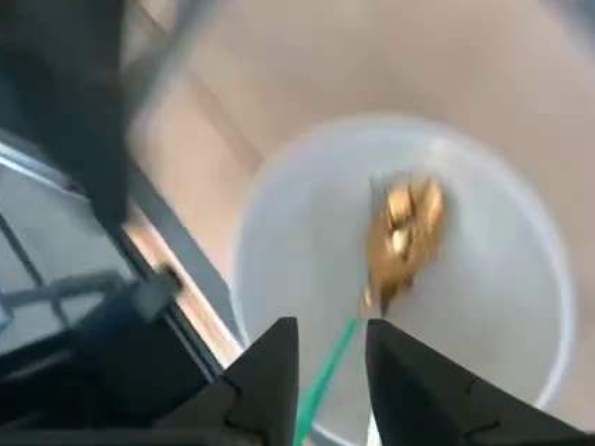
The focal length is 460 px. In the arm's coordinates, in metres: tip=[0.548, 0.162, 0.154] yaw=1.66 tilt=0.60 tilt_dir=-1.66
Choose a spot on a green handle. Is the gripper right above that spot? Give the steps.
Green handle: pixel (327, 368)
Where the gripper would land: (478, 231)
Gap right in the image: about -0.083 m
Gap up in the image: about -0.101 m
Image right, in the arm's axes = (cos(yaw), sin(yaw)) = (cos(1.66), sin(1.66)) = (-0.089, 0.996)
Image up, in the arm's axes = (-sin(yaw), cos(yaw)) = (-0.996, -0.089)
Move = gap right * image right + gap up * image up = -0.083 * (-0.089, 0.996) + (-0.101) * (-0.996, -0.089) = (0.108, -0.074) m
Goal = tip + move = (0.548, 0.162) + (0.108, -0.074) = (0.656, 0.088) m
Distance to move = sqrt(0.108^2 + (-0.074)^2) = 0.131 m
Lined up (within 0.02 m)? 0.131 >= 0.02, so no
